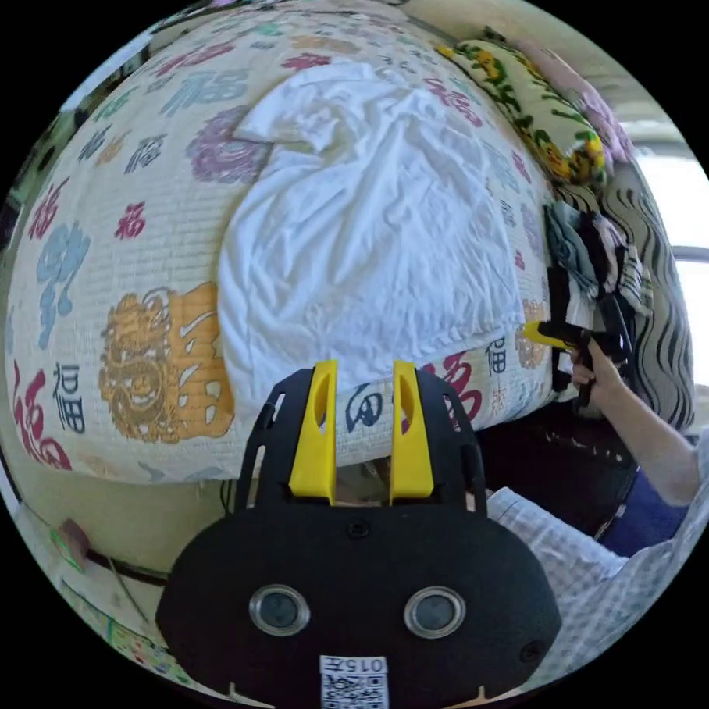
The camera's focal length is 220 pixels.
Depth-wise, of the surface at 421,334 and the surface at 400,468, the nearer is the surface at 400,468.
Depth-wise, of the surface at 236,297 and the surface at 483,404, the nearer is the surface at 236,297.
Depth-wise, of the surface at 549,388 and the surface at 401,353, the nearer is the surface at 401,353.
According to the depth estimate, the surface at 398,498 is 6.0 centimetres from the camera.
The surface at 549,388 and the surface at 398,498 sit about 80.2 centimetres from each other.
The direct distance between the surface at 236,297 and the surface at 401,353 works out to 21.8 centimetres.
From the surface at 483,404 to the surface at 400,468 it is 41.3 centimetres.
